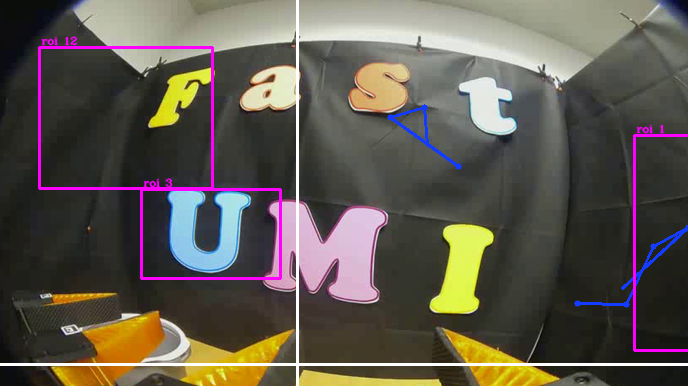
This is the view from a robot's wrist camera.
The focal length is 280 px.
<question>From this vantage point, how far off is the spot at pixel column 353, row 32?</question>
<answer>It's 89.0 centimetres away.</answer>
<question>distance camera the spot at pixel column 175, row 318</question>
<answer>72.7 centimetres from the camera.</answer>
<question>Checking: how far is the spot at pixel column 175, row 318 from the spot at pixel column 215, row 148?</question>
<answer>Roughly 69.8 centimetres.</answer>
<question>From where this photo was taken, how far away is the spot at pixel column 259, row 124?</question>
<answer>About 80.1 centimetres from the camera.</answer>
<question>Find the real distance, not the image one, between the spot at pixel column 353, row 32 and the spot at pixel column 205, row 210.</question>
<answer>My estimate is 92.0 centimetres.</answer>
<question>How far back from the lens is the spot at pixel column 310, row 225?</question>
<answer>Looks like 73.0 centimetres.</answer>
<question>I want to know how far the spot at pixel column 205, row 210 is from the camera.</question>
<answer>77.0 centimetres.</answer>
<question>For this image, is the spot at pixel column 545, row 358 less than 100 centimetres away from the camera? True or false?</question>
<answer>True</answer>
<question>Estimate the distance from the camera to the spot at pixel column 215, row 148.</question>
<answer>The depth is 79.9 centimetres.</answer>
